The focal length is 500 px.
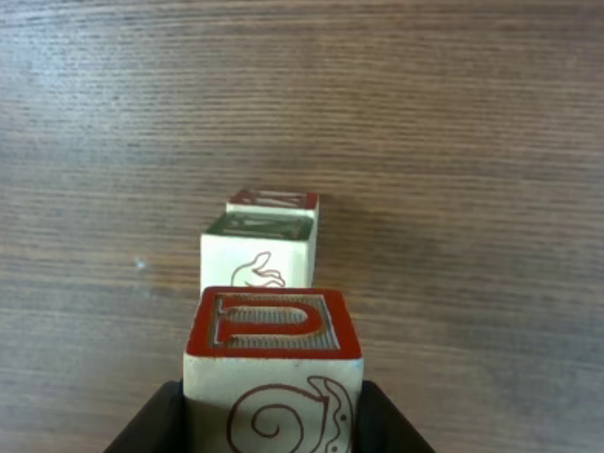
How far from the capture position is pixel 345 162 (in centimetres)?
18.9

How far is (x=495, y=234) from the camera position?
0.631 ft

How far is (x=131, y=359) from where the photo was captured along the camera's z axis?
0.712ft

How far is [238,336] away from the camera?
8.6 cm

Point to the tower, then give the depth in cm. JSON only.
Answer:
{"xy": [259, 248], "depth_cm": 13.3}

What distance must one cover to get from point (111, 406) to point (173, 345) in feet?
0.148

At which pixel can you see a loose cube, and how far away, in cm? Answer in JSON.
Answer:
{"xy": [275, 370], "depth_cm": 8.1}

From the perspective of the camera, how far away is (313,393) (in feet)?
0.271

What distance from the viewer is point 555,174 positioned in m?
0.185

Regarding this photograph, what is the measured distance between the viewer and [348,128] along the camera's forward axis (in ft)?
0.609

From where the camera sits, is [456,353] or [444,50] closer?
[444,50]

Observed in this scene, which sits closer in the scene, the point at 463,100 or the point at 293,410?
the point at 293,410

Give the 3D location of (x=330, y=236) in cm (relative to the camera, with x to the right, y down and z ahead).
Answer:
(1.1, 0.4, 19.7)

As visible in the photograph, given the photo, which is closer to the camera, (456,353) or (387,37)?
(387,37)

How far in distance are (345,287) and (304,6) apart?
10.6cm

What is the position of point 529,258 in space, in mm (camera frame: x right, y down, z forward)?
(85, 12, 194)

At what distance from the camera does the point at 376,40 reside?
17.8 centimetres

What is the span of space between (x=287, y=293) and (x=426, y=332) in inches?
4.61

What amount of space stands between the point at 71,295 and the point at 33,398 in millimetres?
59
